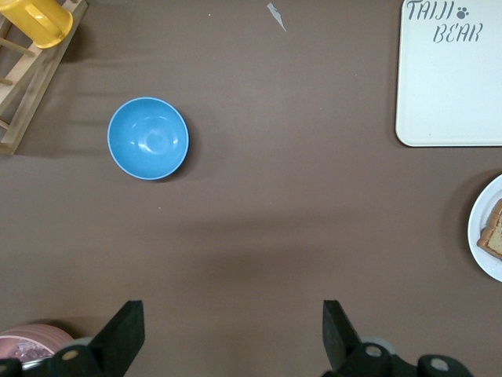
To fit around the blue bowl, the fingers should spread 5.1 inches.
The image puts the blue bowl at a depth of 20.8 inches.
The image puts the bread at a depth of 20.7 inches.
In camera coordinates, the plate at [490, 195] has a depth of 21.0 inches.
